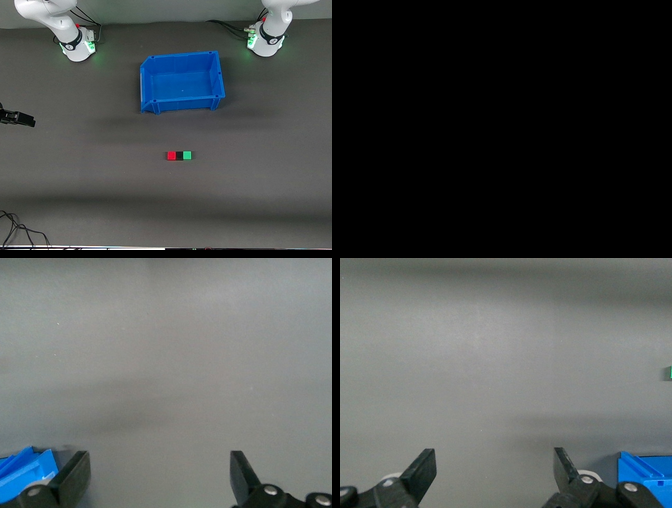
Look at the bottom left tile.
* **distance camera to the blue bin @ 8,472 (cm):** 50.4
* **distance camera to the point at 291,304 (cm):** 48.8
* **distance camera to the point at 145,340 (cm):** 51.7
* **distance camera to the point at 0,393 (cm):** 56.9
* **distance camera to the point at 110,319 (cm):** 50.6
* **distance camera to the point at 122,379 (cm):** 54.4
